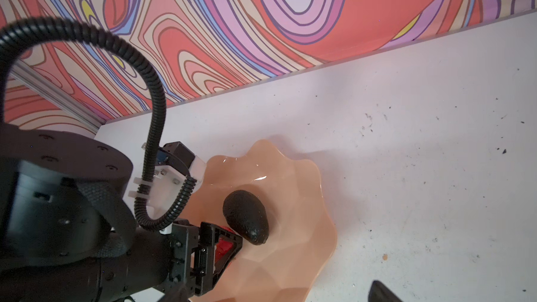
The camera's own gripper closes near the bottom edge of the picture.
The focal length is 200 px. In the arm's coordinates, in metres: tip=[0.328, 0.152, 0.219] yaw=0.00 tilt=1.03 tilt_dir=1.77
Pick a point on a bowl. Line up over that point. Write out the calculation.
Bowl: pixel (257, 297)
Spot straight below the gripper: (324, 298)
Offset right in the image ~ -0.082 m
Offset up in the image ~ 0.002 m
Image right, in the arm's axes = (cos(yaw), sin(yaw)) = (cos(0.00), sin(0.00)) = (1.000, 0.000)
Image up, in the arm's axes = (-sin(yaw), cos(yaw)) = (0.000, 1.000)
Move = offset right * image right + offset up * image up = -0.082 * (1.000, 0.000) + 0.002 * (0.000, 1.000) = (-0.082, 0.002) m
New position = tip + move = (0.328, 0.152) + (-0.082, 0.002) = (0.246, 0.154) m
Distance to move = sqrt((-0.082)**2 + 0.002**2) = 0.082 m
Already lined up (within 0.02 m)? 0.082 >= 0.02, so no
